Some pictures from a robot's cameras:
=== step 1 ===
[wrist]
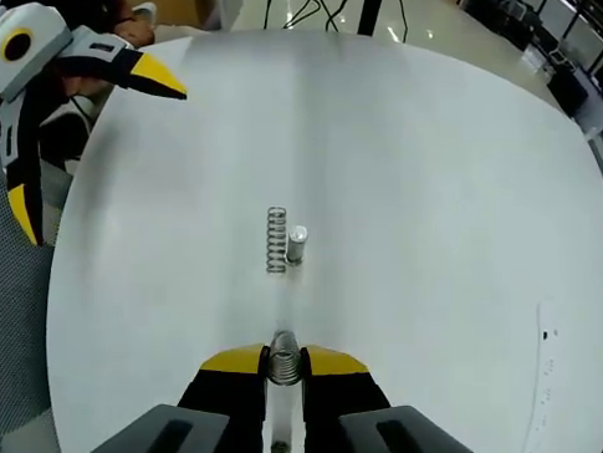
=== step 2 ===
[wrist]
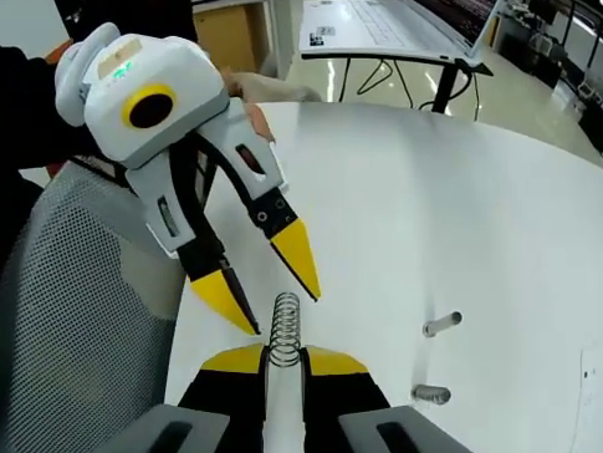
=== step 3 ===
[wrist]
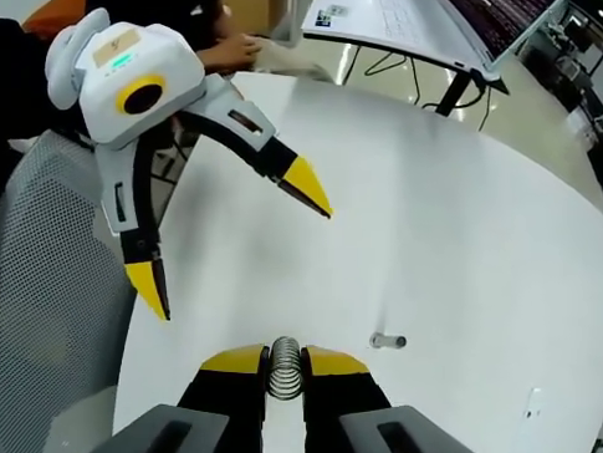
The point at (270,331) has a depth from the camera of 25 centimeters.
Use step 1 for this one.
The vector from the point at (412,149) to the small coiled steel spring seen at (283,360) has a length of 26 centimeters.
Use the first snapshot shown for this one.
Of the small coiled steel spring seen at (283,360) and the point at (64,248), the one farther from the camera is the point at (64,248).
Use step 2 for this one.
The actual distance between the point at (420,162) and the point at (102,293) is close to 44 centimeters.
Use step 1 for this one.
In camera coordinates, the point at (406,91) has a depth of 31 centimeters.
